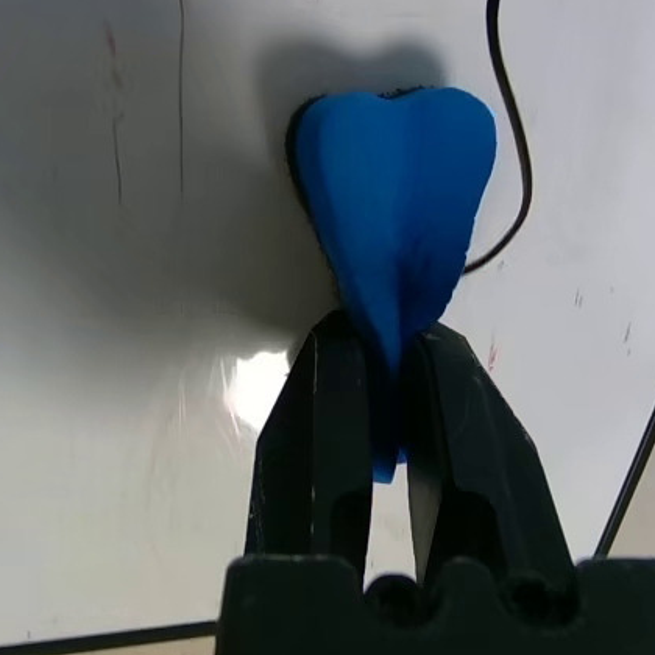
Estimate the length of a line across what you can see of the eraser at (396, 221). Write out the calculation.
Real span ≈ 4.3 cm
Endpoints: (389, 97), (404, 346)
Span in the image = √((404 - 389)² + (346 - 97)²) = 249 px
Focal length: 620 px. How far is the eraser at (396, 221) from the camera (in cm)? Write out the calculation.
Distance from the camera = focal length × real span / span in the image = 620 × 4.3 / 249 = 10.7 cm
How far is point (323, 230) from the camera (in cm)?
10.7
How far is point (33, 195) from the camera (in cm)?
10.0
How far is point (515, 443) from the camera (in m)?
0.09
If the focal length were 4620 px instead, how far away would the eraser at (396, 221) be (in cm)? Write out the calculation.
Distance from the camera = focal length × real span / span in the image = 4620 × 4.3 / 249 = 79.8 cm
